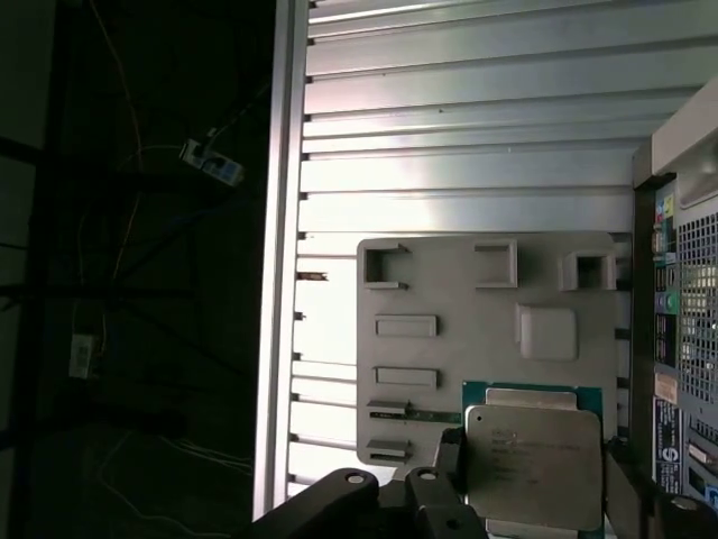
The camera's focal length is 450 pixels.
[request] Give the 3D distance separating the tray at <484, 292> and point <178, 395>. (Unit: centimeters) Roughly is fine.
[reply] 133 cm
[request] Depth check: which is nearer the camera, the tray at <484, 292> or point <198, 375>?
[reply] the tray at <484, 292>
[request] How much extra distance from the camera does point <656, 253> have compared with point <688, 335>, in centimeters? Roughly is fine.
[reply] 4 cm
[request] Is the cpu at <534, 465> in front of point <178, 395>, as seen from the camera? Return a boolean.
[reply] true
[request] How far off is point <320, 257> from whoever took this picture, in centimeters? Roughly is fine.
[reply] 41 cm
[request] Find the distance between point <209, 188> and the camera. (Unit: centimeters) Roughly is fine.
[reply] 144 cm
